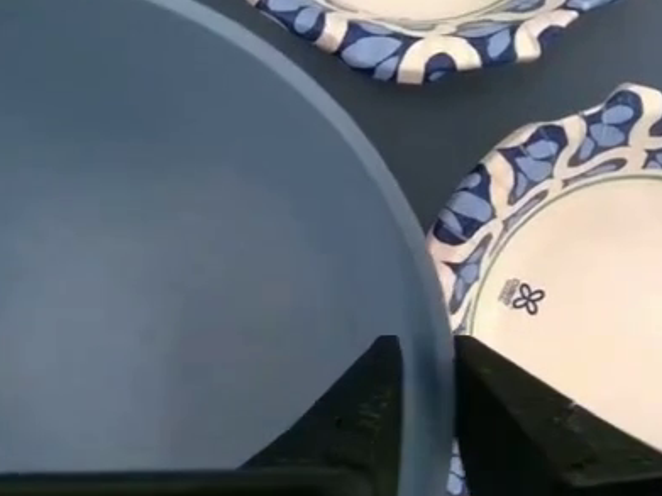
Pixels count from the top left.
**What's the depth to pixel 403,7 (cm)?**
20.4

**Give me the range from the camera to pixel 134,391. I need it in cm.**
14.9

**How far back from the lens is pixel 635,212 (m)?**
0.201

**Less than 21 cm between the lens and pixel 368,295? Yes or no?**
yes

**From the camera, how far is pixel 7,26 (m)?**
0.111

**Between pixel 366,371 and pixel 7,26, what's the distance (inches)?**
3.7

